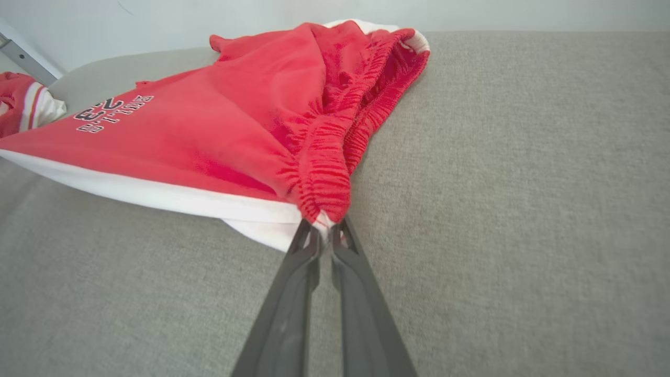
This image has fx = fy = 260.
**Question:** What is the distance between the camera and the surface at column 109, row 268? Answer in a sentence.
**Answer:** From the viewpoint of this photo, the surface at column 109, row 268 is 164 mm away.

**Question:** how far is it the surface at column 408, row 295 to the surface at column 109, row 268
Reply in plain English.
**Answer:** Straight-line distance, the surface at column 408, row 295 to the surface at column 109, row 268: 187 mm.

**Question:** For this image, determine the depth of the surface at column 316, row 100. Answer in a sentence.
**Answer:** Seen from the camera, the surface at column 316, row 100 lies at a depth of 168 mm.

**Question:** What's the as-the-crow-flies distance from the surface at column 316, row 100 to the surface at column 149, row 39? Answer in a sentence.
**Answer:** Measured point to point, the surface at column 316, row 100 and the surface at column 149, row 39 are 625 mm apart.

**Question:** Tell me the distance from the viewpoint to the surface at column 96, row 25. Answer in a sentence.
**Answer:** The surface at column 96, row 25 is at a depth of 572 mm.

